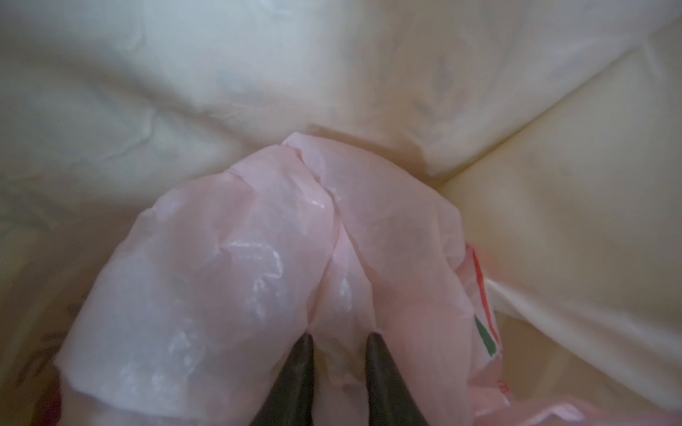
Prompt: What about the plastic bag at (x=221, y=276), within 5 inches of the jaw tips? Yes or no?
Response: yes

